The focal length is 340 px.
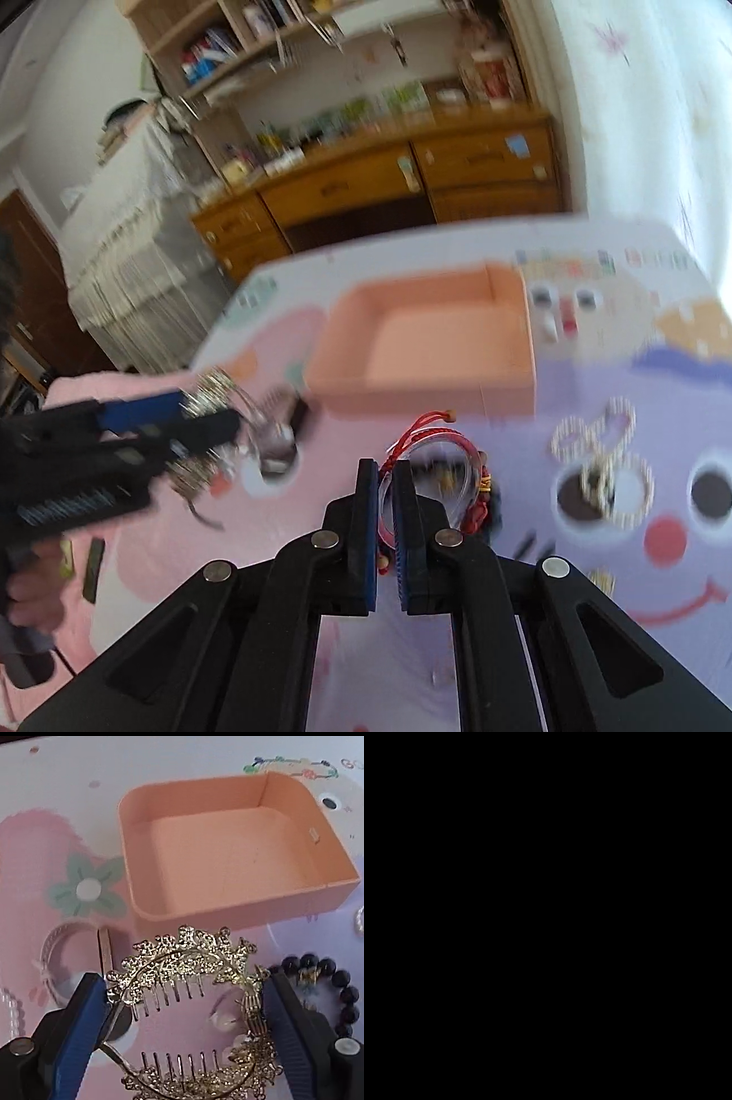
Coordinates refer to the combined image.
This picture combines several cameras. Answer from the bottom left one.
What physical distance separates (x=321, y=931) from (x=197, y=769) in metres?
0.222

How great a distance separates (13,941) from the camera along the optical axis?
25.5 centimetres

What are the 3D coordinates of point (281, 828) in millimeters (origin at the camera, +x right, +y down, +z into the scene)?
(100, -89, 326)

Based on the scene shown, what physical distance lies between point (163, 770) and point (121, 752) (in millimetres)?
61

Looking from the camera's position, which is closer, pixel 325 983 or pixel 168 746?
pixel 325 983

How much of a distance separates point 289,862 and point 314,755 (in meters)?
0.203

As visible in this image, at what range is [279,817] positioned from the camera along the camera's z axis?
1.090 feet

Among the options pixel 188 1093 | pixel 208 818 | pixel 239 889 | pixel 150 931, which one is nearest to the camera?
pixel 188 1093

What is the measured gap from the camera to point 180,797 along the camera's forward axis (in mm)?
299

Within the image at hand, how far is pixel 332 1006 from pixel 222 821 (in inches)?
7.79

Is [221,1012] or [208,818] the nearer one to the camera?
[221,1012]

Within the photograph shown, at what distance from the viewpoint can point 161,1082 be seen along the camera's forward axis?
118 millimetres

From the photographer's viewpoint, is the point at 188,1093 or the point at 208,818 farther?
the point at 208,818

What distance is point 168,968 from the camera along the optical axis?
13.2 centimetres

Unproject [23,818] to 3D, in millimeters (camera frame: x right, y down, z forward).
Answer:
(-162, -98, 312)

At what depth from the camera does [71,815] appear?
0.317 m

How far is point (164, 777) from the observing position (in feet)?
1.152

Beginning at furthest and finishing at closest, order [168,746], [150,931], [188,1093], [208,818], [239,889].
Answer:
1. [168,746]
2. [208,818]
3. [239,889]
4. [150,931]
5. [188,1093]

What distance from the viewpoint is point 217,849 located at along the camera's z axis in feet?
1.007

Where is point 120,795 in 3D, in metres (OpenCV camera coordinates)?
(-0.064, -0.126, 0.334)

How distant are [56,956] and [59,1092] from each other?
0.643ft

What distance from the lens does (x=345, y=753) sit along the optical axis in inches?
16.21

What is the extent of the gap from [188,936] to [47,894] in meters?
0.185
